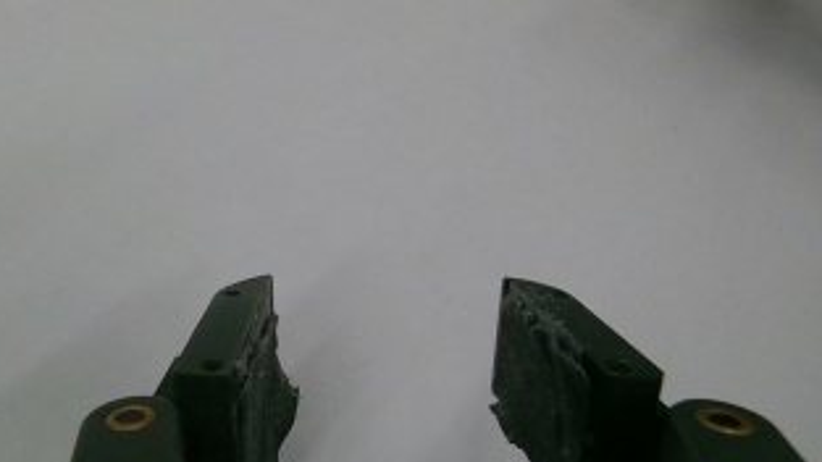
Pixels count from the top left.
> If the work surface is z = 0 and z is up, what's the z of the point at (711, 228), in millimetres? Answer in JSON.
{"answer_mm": 0}
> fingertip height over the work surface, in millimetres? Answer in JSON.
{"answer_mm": 36}
